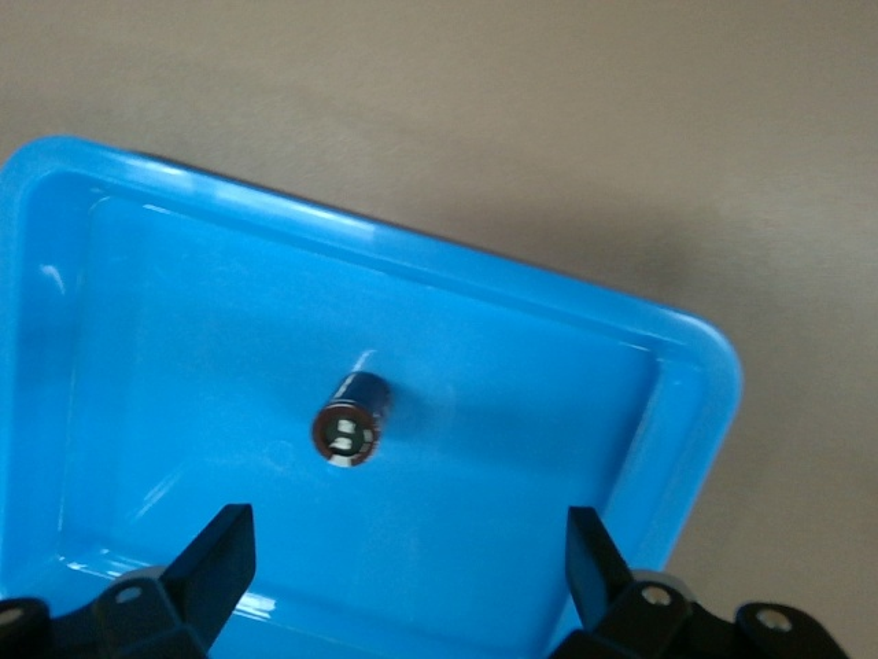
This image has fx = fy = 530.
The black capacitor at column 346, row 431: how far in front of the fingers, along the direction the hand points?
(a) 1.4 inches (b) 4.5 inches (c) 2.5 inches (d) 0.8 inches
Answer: c
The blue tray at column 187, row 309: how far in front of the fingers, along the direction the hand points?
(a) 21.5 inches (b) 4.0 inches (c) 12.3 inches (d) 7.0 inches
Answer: b
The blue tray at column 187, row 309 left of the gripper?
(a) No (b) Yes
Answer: b
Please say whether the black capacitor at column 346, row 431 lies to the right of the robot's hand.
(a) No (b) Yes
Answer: a
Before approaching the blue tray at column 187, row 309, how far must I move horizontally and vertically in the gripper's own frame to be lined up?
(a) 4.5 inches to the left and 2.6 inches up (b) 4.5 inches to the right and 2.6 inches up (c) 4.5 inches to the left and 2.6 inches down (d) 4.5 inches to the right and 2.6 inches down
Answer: a
